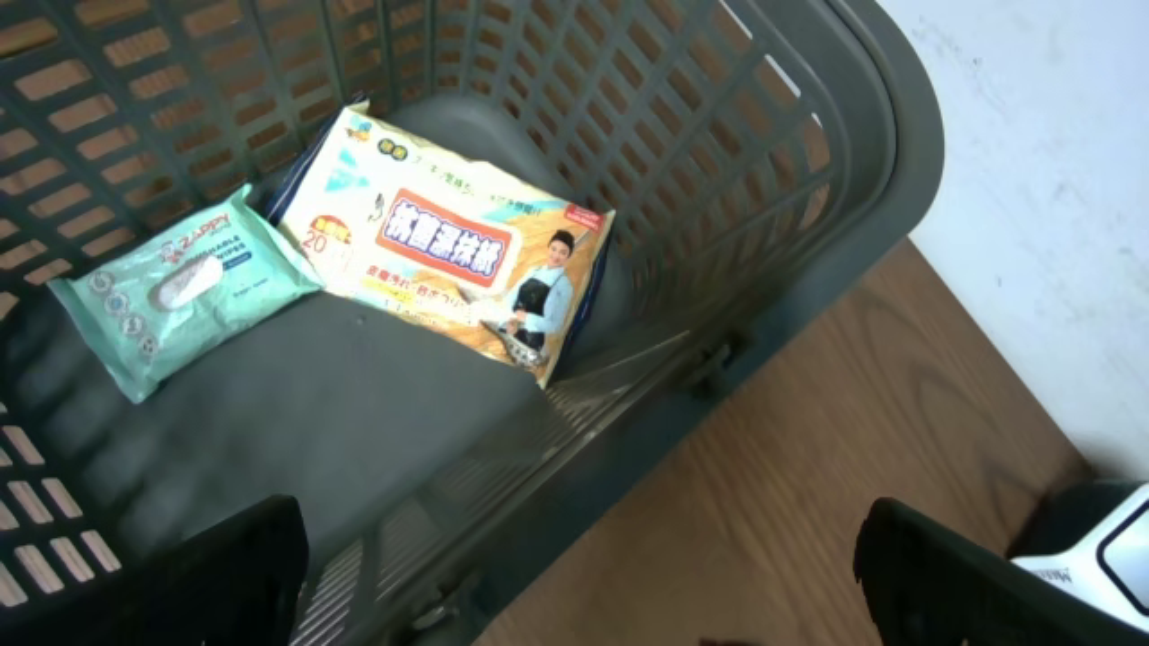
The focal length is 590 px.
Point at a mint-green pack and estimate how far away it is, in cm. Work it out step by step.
Pixel: (218, 271)
Edge pixels: (156, 237), (222, 341)
Size in pixels = √((222 − 156)² + (341 − 237)²) = 123 px
Real size ≈ 7.3 cm
Distance from the camera = focal length × real size ÷ size in pixels = 590 × 7.3 ÷ 123 = 35.0 cm
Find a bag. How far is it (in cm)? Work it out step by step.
Pixel: (437, 241)
Edge pixels: (291, 172), (579, 301)
Size in pixels = √((579 − 291)² + (301 − 172)²) = 316 px
Real size ≈ 21.0 cm
Distance from the camera = focal length × real size ÷ size in pixels = 590 × 21.0 ÷ 316 = 39.2 cm
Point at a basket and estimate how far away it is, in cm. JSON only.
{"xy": [727, 117], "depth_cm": 30.4}
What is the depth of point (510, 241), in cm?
39.4
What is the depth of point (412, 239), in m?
0.390
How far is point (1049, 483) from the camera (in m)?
0.543
